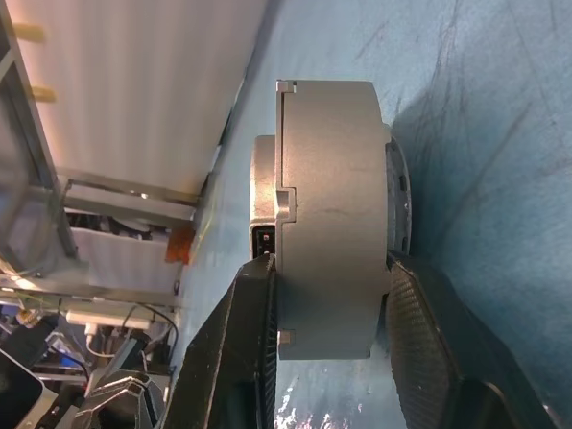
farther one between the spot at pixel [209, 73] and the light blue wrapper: No light blue wrapper in view
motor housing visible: Yes
